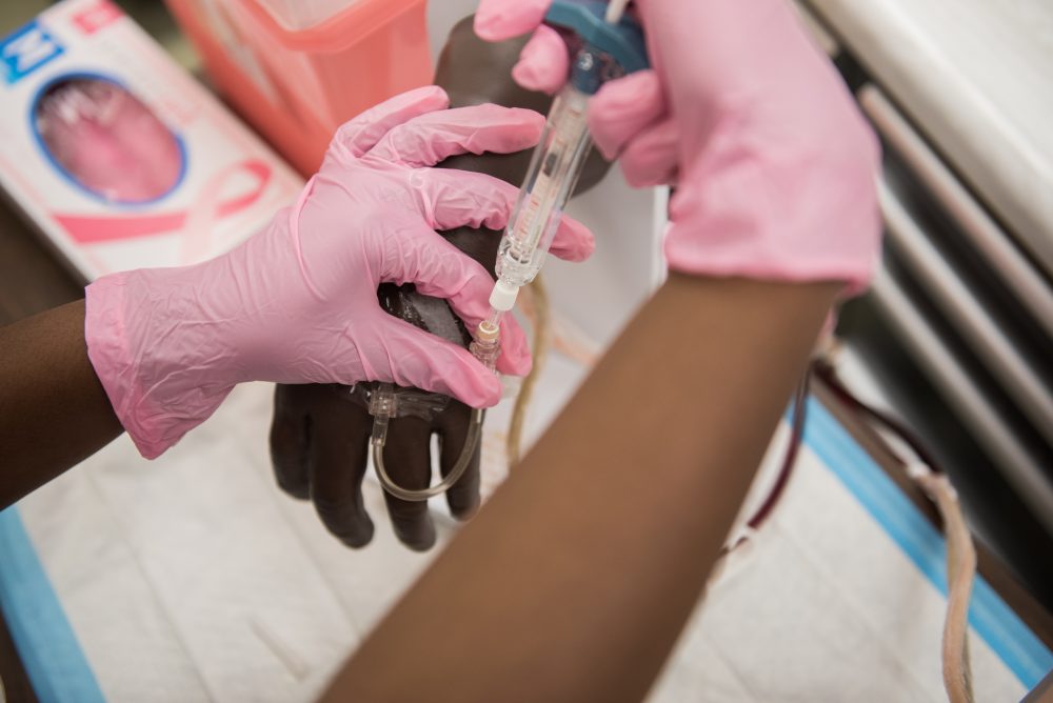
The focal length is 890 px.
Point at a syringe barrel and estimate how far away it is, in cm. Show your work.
Pixel: (545, 189)
Edge pixels: (512, 282), (579, 91)
Size in pixels = √((579 - 512)² + (282 - 91)²) = 202 px
Actual size ≈ 8.2 cm
Distance = focal length × actual size / size in pixels = 890 × 8.2 / 202 = 36.1 cm
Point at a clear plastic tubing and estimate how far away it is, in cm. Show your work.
Pixel: (380, 438)
Edge pixels: (370, 413), (461, 476)
Size in pixels = √((461 - 370)² + (476 - 413)²) = 111 px
Actual size ≈ 5.0 cm
Distance = focal length × actual size / size in pixels = 890 × 5.0 / 111 = 40.1 cm
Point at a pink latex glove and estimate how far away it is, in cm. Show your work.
Pixel: (325, 277)
Edge pixels: (106, 390), (540, 129)
Size in pixels = √((540 - 106)² + (390 - 129)²) = 506 px
Actual size ≈ 21.8 cm
Distance = focal length × actual size / size in pixels = 890 × 21.8 / 506 = 38.3 cm
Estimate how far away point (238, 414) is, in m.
0.517
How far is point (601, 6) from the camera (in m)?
0.322
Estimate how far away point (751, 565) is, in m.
0.499
